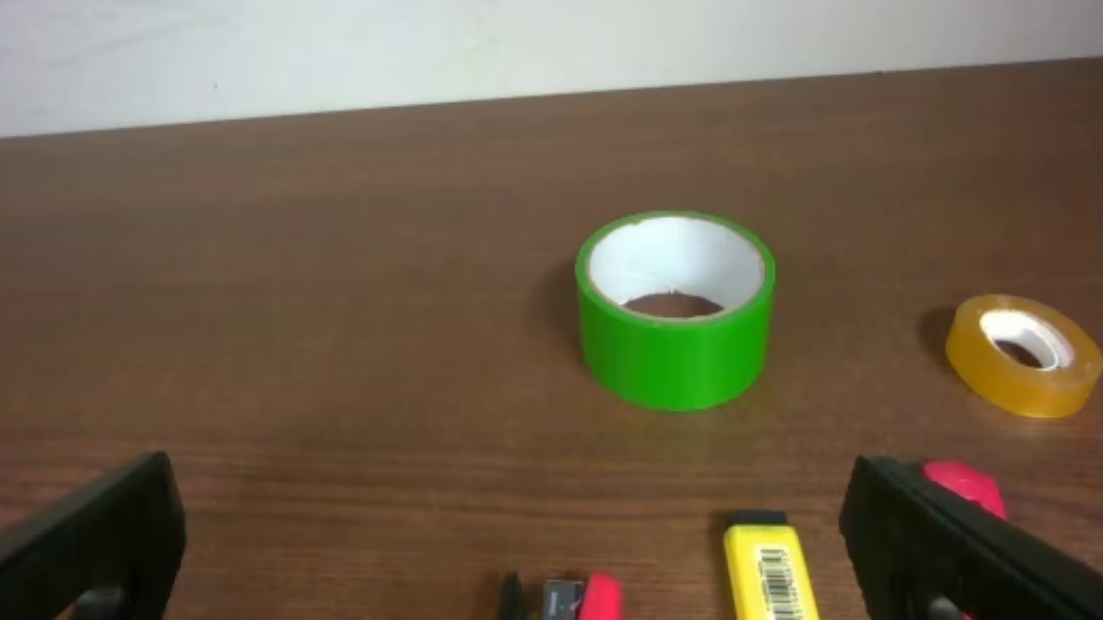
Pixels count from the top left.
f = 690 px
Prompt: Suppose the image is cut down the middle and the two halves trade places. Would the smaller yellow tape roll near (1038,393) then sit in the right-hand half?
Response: no

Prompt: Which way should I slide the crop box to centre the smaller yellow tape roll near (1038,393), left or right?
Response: right

